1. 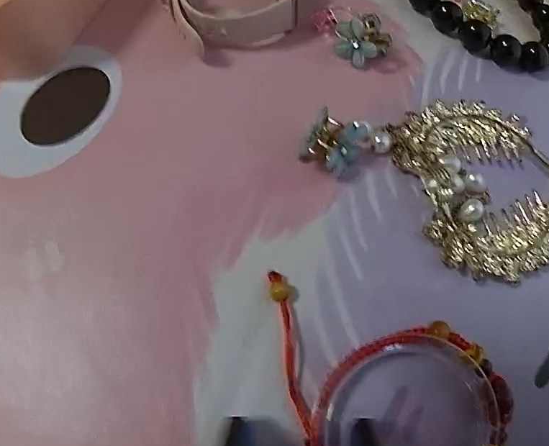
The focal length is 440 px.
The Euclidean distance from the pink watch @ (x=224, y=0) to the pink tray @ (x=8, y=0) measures 9.6 centimetres.
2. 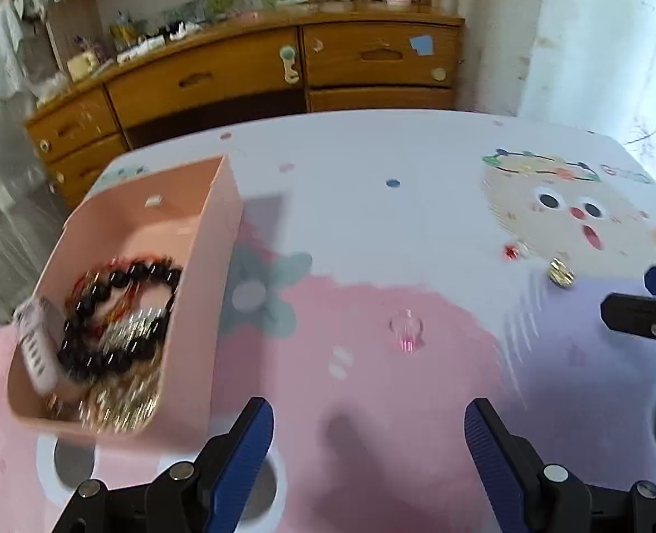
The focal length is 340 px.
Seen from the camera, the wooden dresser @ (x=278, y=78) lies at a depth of 68.5 centimetres.
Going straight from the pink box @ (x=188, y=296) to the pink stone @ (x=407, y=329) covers 11.0 centimetres.
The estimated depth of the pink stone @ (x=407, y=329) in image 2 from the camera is 17.2 centimetres.
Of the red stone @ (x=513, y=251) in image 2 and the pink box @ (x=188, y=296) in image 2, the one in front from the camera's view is the pink box.
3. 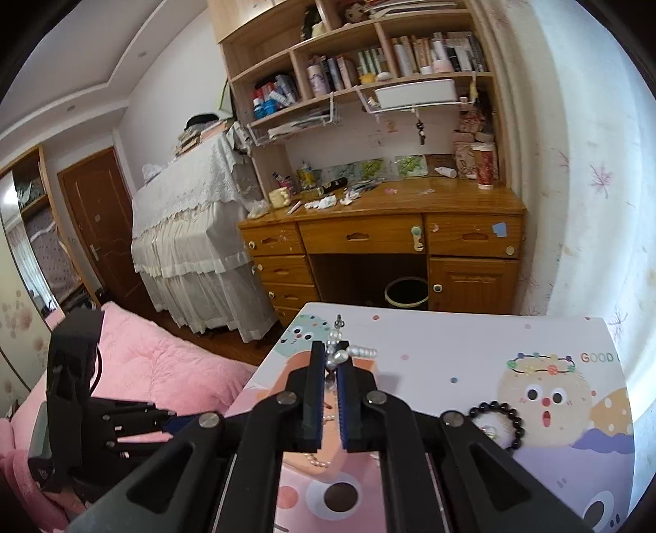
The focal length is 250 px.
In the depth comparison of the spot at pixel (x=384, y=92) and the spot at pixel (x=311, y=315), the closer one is the spot at pixel (x=311, y=315).
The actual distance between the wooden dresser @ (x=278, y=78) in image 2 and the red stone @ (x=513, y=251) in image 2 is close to 68.0 centimetres.
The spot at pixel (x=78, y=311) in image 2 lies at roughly 17.8 centimetres from the camera.
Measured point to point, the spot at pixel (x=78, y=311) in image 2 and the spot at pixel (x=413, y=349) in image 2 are 20.7 centimetres apart.
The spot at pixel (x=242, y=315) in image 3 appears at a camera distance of 133.6 centimetres.
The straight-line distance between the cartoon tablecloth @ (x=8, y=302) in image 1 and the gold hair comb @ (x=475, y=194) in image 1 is 17.1 centimetres.
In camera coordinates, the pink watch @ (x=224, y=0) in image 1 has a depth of 18.9 centimetres.
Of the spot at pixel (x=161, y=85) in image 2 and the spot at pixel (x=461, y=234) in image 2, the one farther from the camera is the spot at pixel (x=161, y=85) in image 2.
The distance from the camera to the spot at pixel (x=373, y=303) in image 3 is 155.8 centimetres.
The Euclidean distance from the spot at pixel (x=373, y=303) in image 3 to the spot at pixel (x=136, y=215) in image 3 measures 217.4 centimetres.
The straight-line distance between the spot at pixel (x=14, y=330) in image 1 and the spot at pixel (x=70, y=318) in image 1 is 2.3 centimetres.
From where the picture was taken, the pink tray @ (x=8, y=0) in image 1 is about 13.1 centimetres away.
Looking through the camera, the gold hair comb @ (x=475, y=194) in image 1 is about 15.0 centimetres away.
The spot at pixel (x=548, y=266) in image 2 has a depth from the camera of 19.0 centimetres.
